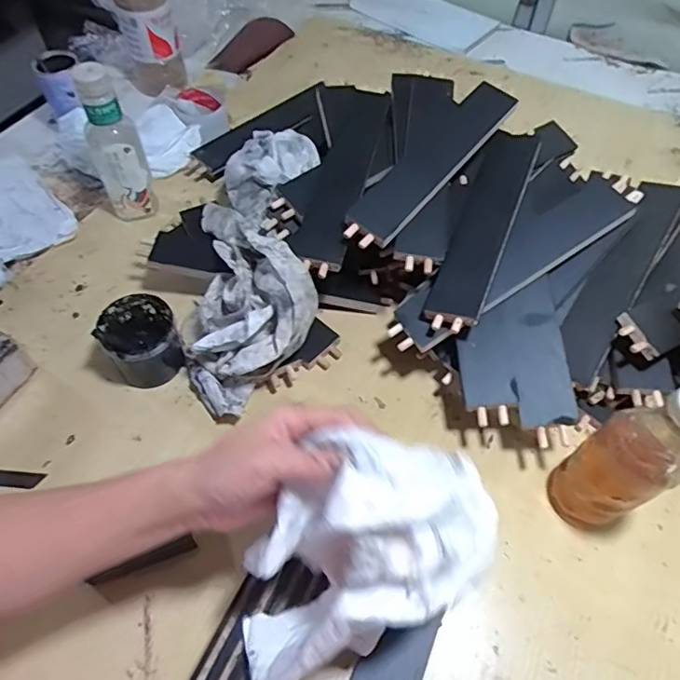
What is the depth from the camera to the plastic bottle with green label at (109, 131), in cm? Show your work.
Opposite edges: (88, 62), (138, 219)
Actual size parallel to the image plane ≈ 20.8 cm
Size in the image = √((138 - 88)² + (219 - 62)²) = 165 px
Focal length ≈ 540 px
Depth = focal length × actual size / size in the image = 540 × 20.8 / 165 = 68.1 cm
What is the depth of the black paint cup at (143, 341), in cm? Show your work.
Opposite edges: (116, 299), (171, 380)
Actual size parallel to the image plane ≈ 10.9 cm
Size in the image = √((171 - 116)² + (380 - 299)²) = 98 px
Depth = focal length × actual size / size in the image = 540 × 10.9 / 98 = 60.1 cm
